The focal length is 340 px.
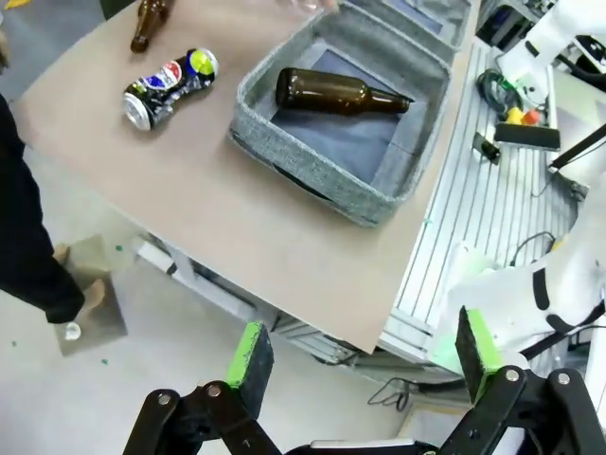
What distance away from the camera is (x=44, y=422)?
86.4 cm

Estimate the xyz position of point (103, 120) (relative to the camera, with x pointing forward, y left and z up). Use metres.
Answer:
(0.380, 0.261, 0.146)

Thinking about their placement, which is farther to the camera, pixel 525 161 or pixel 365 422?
pixel 365 422

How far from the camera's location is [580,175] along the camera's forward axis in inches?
28.49

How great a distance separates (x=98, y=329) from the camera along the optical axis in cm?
104.7

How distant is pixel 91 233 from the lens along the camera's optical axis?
1139mm

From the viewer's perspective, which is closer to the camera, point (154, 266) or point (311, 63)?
point (311, 63)

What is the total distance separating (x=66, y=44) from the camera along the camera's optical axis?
1.45 m

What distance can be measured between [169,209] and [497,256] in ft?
2.07

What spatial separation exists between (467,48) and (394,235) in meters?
0.55

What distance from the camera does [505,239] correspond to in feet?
2.19

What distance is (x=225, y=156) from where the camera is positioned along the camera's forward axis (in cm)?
40.7

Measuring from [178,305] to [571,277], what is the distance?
3.785ft

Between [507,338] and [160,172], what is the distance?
53.9 cm

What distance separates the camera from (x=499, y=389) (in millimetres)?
77

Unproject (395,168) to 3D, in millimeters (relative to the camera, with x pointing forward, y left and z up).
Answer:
(450, -125, 88)

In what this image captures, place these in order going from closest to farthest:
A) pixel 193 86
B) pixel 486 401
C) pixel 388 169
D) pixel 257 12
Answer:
pixel 486 401 < pixel 193 86 < pixel 388 169 < pixel 257 12

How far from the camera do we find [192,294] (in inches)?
46.49

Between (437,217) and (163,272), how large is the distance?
0.96 meters

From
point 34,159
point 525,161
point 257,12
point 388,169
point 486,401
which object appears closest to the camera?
point 486,401

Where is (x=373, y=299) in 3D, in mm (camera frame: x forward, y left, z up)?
(396, -83, -78)

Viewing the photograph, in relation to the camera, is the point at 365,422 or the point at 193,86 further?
the point at 365,422

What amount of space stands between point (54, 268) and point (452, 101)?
876 millimetres
